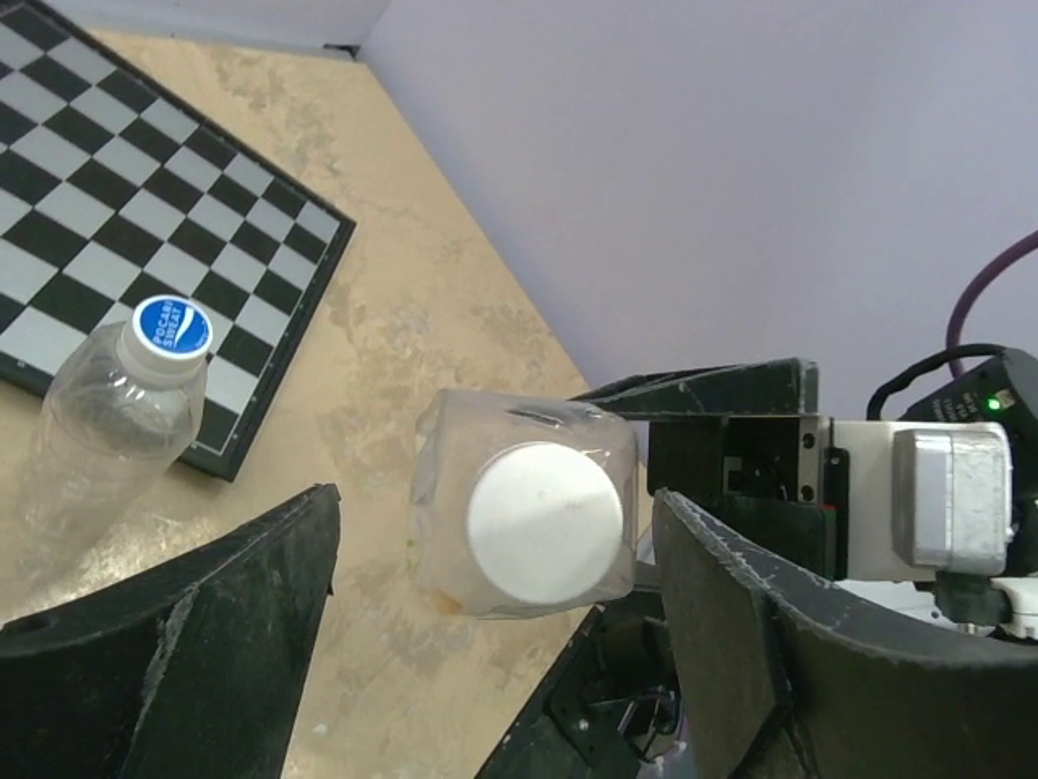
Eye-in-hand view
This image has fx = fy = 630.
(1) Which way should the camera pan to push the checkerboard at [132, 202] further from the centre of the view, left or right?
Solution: right
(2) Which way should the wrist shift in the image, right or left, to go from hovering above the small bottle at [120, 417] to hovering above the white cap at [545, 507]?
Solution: right
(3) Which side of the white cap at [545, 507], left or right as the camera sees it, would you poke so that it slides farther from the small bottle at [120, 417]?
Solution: left
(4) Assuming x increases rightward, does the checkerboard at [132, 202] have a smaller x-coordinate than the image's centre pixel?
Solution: yes
